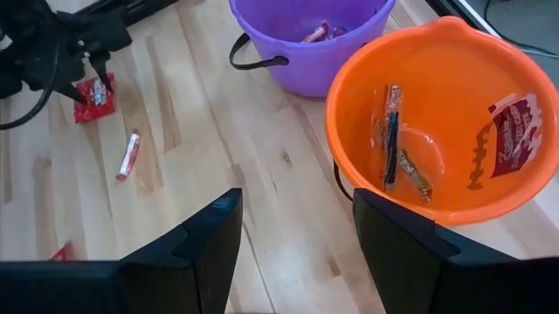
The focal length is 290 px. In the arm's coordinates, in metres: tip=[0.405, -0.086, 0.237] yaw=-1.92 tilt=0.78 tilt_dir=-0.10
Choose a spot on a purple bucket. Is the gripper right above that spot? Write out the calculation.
Purple bucket: at (303, 64)
Going straight down, the gripper lands at: (337, 249)
Error right in the picture ≈ -0.015 m
Error up in the picture ≈ 0.171 m
Picture right, in the arm's axes = (cos(yaw), sin(yaw)) = (cos(-1.92), sin(-1.92)) = (-0.342, -0.940)
Picture up, in the arm's axes = (-sin(yaw), cos(yaw)) = (0.940, -0.342)
Move = error right × picture right + error up × picture up = -0.015 × (-0.342, -0.940) + 0.171 × (0.940, -0.342) = (0.166, -0.044) m
Goal = tip + move = (0.405, -0.086) + (0.166, -0.044) = (0.571, -0.130) m
Length of the move = √(0.166² + (-0.044)²) = 0.172 m
Lined up (within 0.02 m)? 0.172 ≥ 0.02, so no
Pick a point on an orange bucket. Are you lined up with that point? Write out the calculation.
Orange bucket: at (478, 133)
Going straight down, the gripper lands at: (337, 249)
Error right in the picture ≈ 0.147 m
Error up in the picture ≈ 0.101 m
Picture right, in the arm's axes = (cos(yaw), sin(yaw)) = (cos(-1.92), sin(-1.92)) = (-0.342, -0.940)
Picture up, in the arm's axes = (-sin(yaw), cos(yaw)) = (0.940, -0.342)
Move = error right × picture right + error up × picture up = 0.147 × (-0.342, -0.940) + 0.101 × (0.940, -0.342) = (0.045, -0.173) m
Goal = tip + move = (0.405, -0.086) + (0.045, -0.173) = (0.450, -0.259) m
Length of the move = √(0.045² + (-0.173)²) = 0.179 m
Lined up (within 0.02 m)? 0.179 ≥ 0.02, so no
